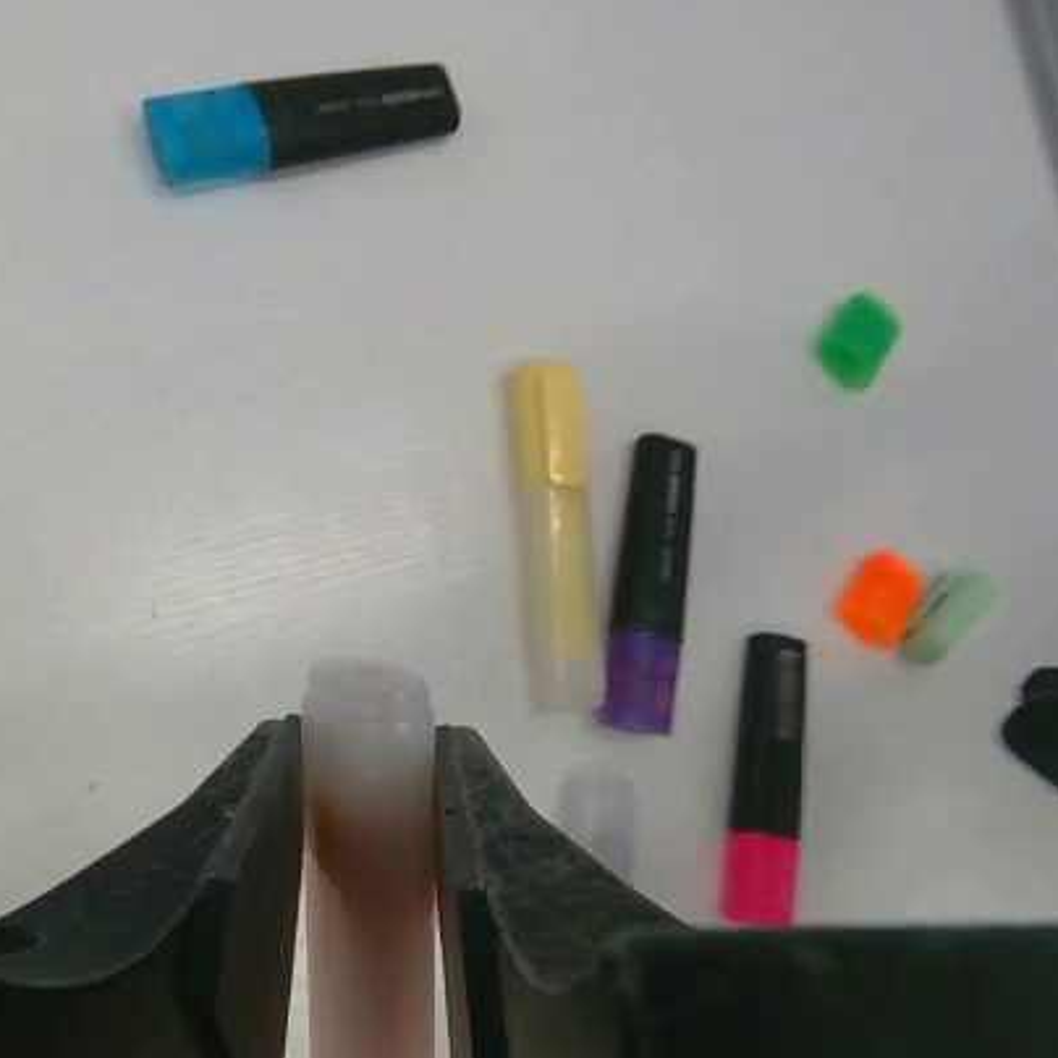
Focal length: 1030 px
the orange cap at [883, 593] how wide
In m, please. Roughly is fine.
0.03 metres
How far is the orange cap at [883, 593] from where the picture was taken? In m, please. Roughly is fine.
0.39 metres
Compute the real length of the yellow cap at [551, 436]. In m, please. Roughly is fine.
0.04 metres
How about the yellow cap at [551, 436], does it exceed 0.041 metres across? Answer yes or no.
no
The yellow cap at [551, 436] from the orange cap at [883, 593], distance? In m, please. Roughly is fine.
0.15 metres
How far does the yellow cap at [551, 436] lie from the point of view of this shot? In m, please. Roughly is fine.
0.34 metres
